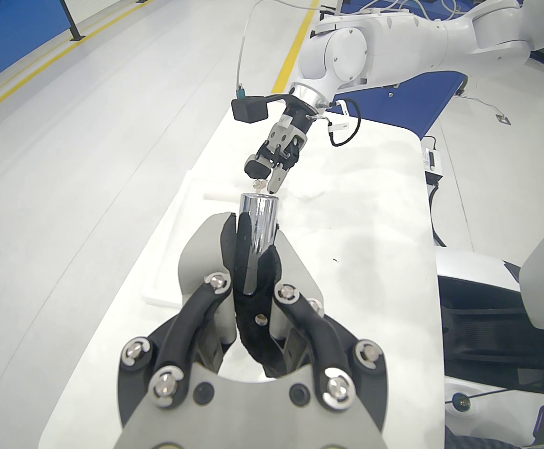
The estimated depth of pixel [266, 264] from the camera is 11.6 cm.
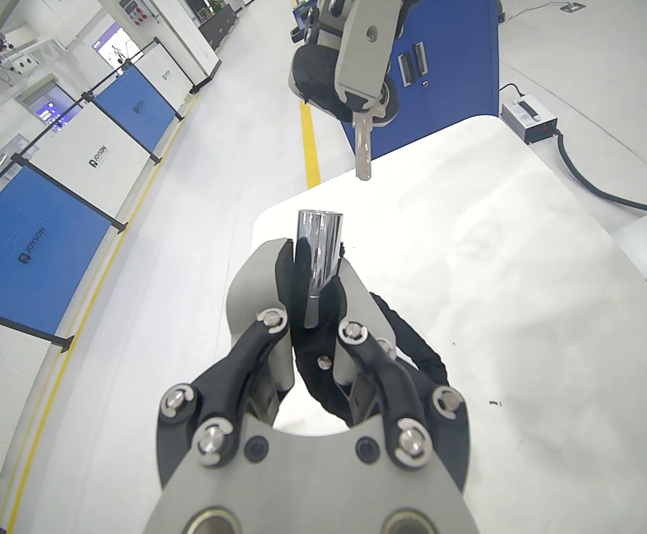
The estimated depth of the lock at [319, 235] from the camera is 11.1 cm.
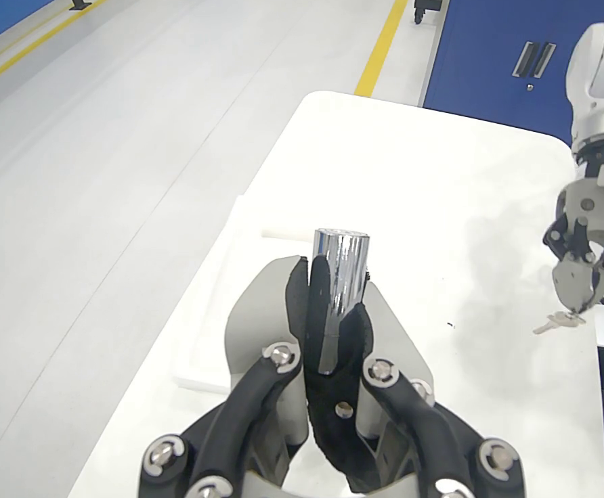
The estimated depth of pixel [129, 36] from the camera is 248.9 cm.
